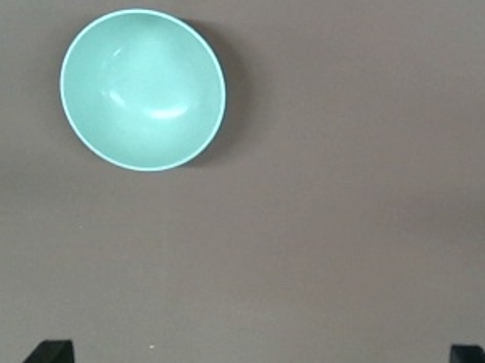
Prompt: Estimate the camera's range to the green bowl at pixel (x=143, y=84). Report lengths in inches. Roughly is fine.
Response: Somewhere near 22 inches.

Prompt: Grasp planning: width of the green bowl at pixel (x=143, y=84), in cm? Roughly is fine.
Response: Probably around 14 centimetres.

